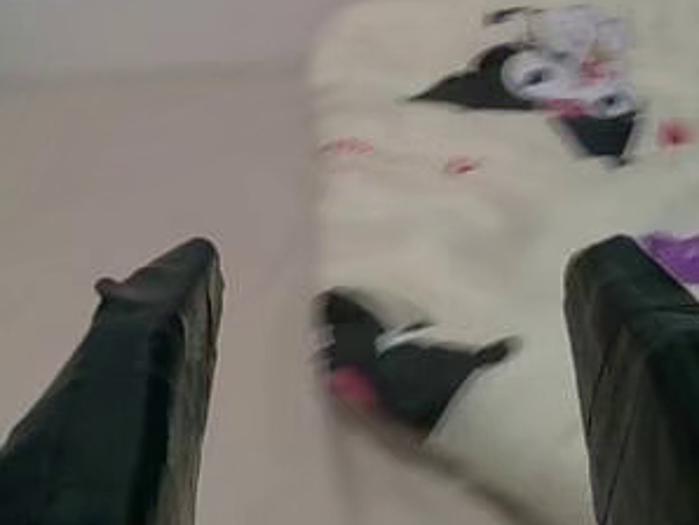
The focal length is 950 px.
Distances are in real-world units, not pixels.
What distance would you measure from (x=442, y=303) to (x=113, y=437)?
0.539m

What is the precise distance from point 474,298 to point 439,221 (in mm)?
87

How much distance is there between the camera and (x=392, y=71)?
33.86 inches

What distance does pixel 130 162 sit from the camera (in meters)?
0.875

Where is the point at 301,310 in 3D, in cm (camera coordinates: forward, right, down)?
(70.1, -3.6, 3.4)

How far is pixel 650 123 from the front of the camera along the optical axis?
2.597 ft

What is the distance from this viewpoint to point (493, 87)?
2.756ft

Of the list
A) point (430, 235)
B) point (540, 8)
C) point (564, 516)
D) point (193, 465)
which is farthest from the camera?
point (540, 8)

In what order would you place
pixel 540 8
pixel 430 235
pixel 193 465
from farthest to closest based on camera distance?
1. pixel 540 8
2. pixel 430 235
3. pixel 193 465

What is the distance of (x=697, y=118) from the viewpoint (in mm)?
800

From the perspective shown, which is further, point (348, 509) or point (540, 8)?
point (540, 8)

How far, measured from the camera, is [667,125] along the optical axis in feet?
2.587

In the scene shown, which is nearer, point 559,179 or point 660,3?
point 559,179

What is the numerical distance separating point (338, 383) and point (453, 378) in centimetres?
8.2

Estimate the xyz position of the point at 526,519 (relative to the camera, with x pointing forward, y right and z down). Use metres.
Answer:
(0.550, 0.097, 0.141)

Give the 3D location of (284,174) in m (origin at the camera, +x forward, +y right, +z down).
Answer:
(0.846, -0.058, -0.078)

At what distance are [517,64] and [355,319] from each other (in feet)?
1.215

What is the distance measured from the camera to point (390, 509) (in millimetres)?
562

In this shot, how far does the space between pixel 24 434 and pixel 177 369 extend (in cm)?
1.3

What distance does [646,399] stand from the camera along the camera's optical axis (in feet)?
0.275

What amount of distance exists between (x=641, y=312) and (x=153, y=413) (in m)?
0.045

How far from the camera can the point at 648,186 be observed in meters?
0.720
